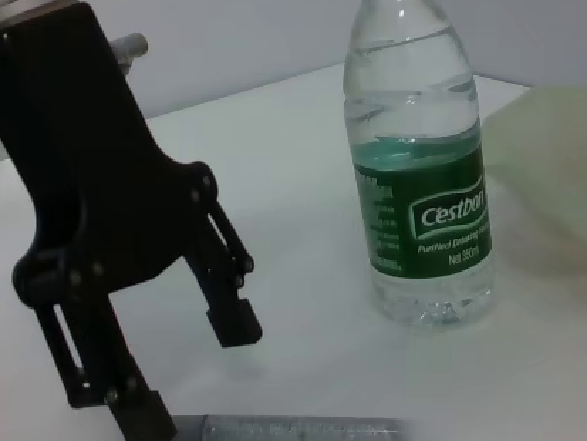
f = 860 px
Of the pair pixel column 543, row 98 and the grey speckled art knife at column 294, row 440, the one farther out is pixel column 543, row 98.
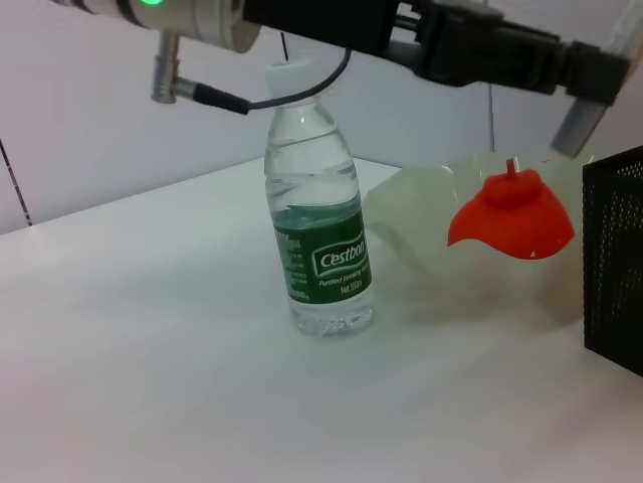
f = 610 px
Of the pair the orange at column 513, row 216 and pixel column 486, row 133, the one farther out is pixel column 486, row 133.
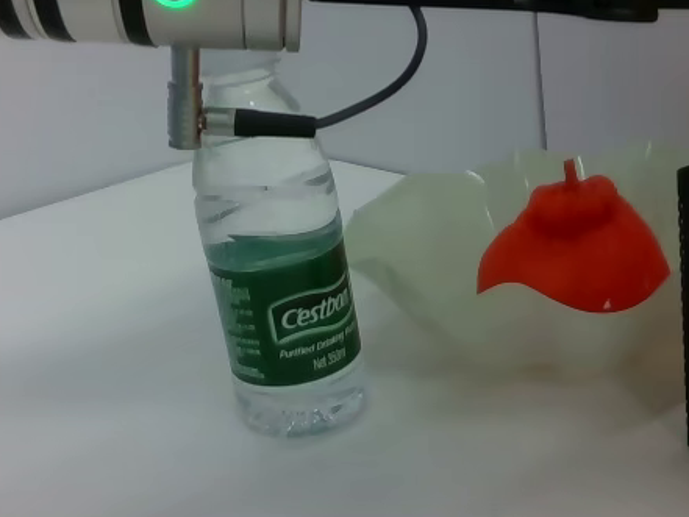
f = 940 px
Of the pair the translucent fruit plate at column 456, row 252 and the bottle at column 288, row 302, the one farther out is the translucent fruit plate.
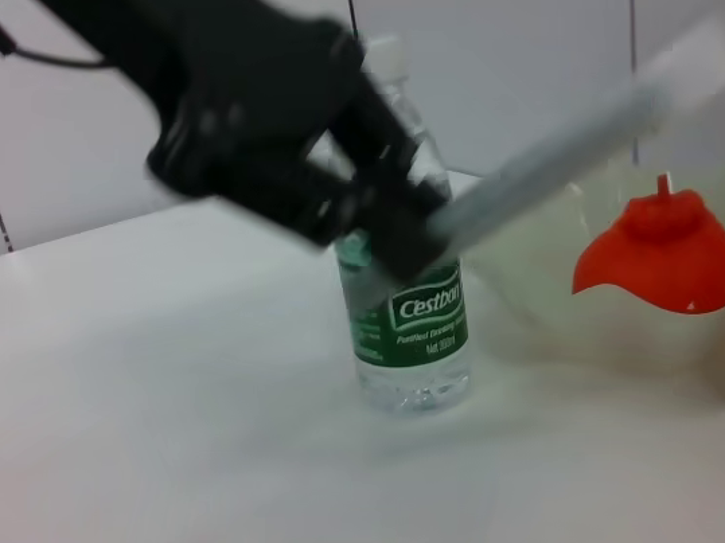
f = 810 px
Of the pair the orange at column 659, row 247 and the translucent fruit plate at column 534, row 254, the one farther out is the translucent fruit plate.
